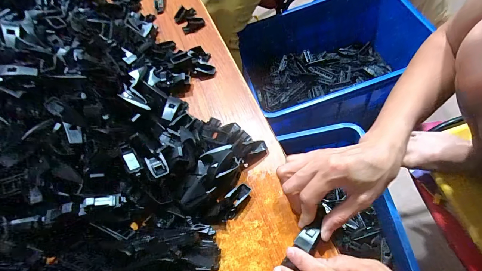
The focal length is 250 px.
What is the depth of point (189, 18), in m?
0.442
